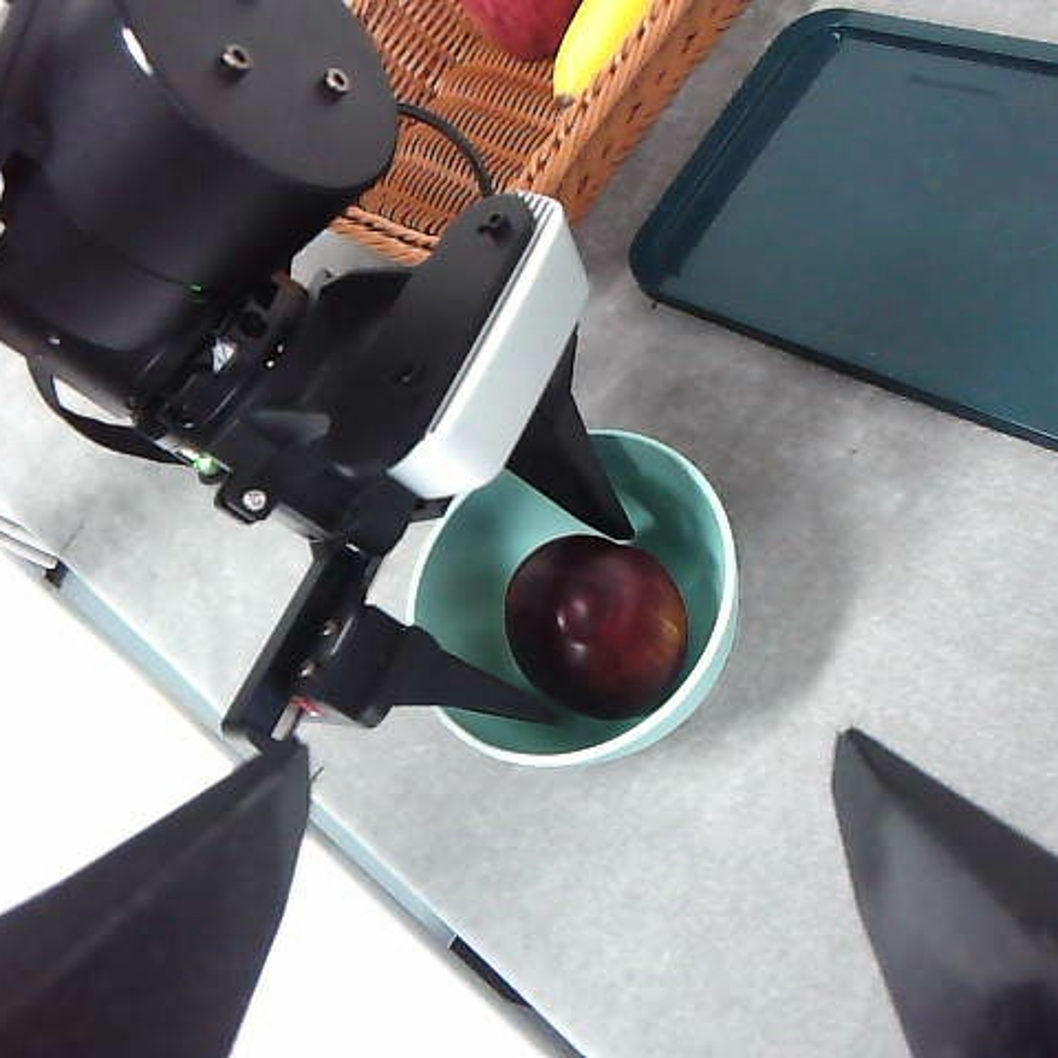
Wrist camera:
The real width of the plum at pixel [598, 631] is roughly 6 centimetres.
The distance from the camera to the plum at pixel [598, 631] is 31 centimetres.
